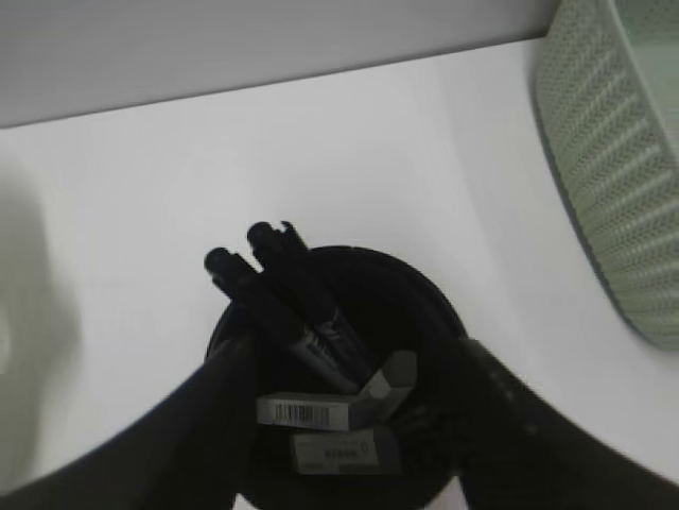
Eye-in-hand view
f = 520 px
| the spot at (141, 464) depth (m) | 0.070 |
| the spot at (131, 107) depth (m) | 0.279 |
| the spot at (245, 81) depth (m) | 0.284 |
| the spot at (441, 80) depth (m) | 0.300 |
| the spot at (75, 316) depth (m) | 0.247 |
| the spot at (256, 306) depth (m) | 0.158 |
